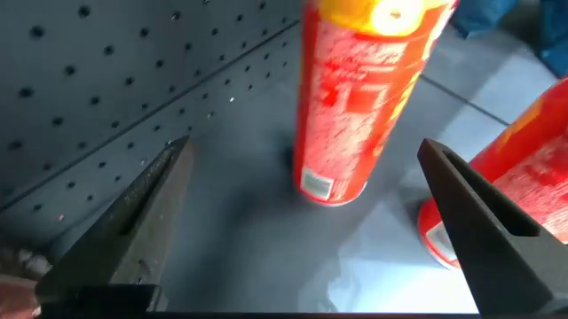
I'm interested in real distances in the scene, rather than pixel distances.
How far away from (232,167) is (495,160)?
0.647 feet

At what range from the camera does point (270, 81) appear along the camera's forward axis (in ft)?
1.00

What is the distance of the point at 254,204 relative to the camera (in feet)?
0.83

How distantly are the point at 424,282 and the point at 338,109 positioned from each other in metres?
0.16

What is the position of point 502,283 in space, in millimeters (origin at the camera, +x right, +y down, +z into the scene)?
(58, 33, 77)

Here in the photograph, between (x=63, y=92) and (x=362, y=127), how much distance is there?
17.5cm

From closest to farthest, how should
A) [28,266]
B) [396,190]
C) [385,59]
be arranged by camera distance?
[385,59], [28,266], [396,190]

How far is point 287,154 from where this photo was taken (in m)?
0.28

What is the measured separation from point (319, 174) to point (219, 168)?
10.0 cm

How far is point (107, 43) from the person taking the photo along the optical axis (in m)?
0.17

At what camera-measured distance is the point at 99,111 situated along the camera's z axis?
19.1 cm

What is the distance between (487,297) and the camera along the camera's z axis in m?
0.08

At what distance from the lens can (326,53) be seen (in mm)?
138

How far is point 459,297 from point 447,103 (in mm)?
195

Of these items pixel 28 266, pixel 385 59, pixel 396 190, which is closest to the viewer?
pixel 385 59

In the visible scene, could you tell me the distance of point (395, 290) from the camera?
221 mm

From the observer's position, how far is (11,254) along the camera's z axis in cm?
18.3

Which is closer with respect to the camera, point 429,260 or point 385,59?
point 385,59

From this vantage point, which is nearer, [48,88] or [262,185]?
[48,88]

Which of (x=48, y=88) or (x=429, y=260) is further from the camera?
(x=429, y=260)

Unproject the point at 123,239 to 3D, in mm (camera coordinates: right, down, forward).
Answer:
(-42, 21, 75)

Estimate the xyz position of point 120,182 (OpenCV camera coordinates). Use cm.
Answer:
(-13.8, 1.9, 24.1)

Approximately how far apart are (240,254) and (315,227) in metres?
0.07
